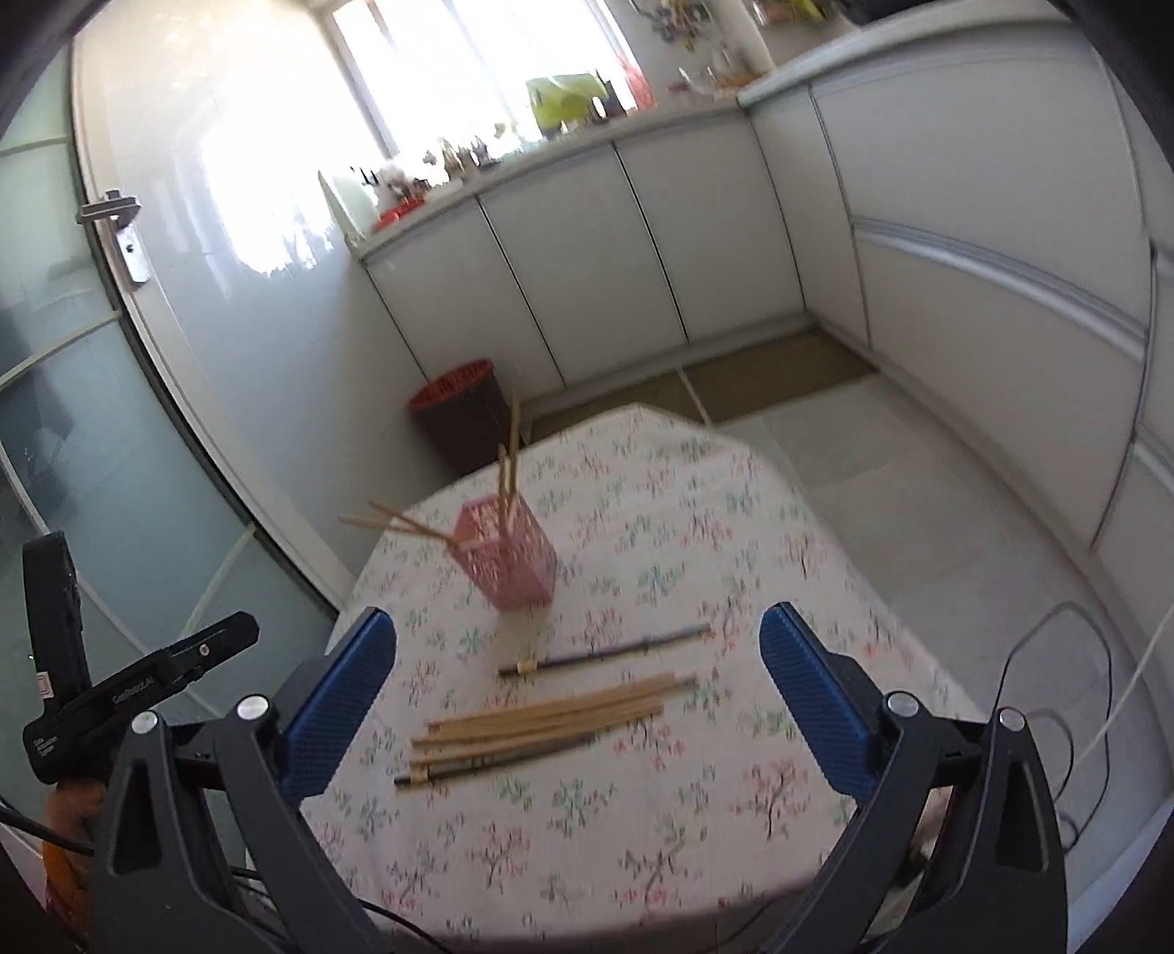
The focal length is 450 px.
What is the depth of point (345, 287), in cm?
103.6
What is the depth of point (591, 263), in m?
1.161
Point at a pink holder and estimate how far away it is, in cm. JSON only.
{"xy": [511, 568], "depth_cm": 43.2}
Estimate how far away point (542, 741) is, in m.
0.328
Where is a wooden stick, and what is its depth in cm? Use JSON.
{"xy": [658, 684], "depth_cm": 33.6}
